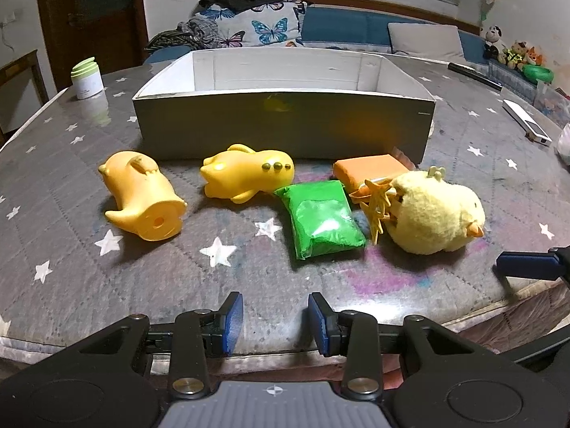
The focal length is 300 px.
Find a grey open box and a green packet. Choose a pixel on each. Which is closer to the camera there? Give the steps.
Grey open box: at (282, 124), depth ≈ 25.1 cm
Green packet: at (324, 218), depth ≈ 19.3 cm
Depths: 19.3 < 25.1
Closer: green packet
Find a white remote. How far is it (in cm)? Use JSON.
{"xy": [523, 123], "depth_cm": 38.8}
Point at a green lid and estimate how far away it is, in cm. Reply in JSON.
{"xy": [85, 66], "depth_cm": 44.4}
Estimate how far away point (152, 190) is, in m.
0.185
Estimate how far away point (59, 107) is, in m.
0.470
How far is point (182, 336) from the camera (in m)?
0.085
